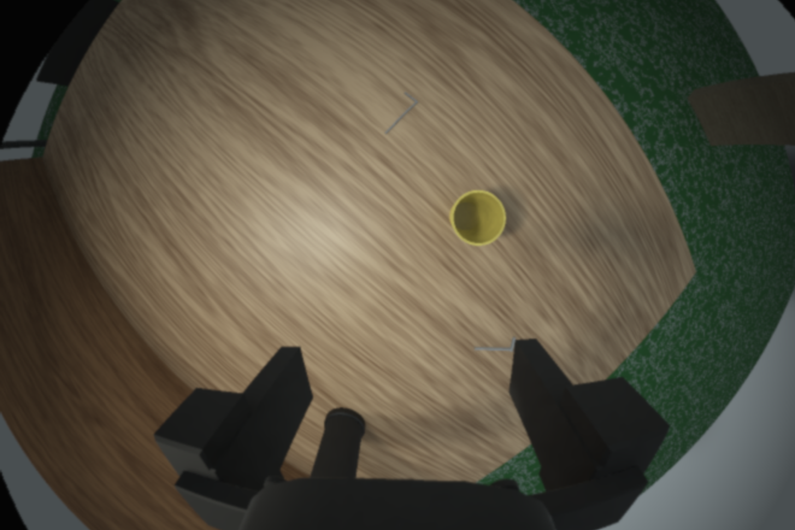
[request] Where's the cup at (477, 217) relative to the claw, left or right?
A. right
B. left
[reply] A
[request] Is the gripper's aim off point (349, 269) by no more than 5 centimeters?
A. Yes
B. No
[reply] B
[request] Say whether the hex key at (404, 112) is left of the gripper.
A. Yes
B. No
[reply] A
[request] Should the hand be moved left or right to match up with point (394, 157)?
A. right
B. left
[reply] B
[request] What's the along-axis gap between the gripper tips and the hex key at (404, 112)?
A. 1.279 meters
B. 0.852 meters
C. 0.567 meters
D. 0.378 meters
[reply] D
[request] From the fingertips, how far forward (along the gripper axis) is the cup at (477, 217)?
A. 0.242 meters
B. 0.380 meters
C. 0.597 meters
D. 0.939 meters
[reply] B
